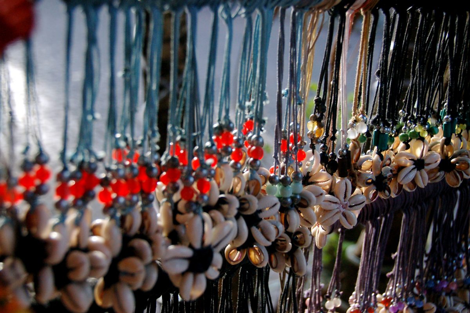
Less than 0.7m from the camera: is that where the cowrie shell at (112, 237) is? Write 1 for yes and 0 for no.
1
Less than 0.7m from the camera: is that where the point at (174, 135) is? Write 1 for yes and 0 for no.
1
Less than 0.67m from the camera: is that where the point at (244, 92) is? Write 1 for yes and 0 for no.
1
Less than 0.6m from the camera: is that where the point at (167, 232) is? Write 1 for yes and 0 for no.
1
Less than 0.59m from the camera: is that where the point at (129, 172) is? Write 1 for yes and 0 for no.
1
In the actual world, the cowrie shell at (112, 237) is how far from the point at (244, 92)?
Approx. 109mm
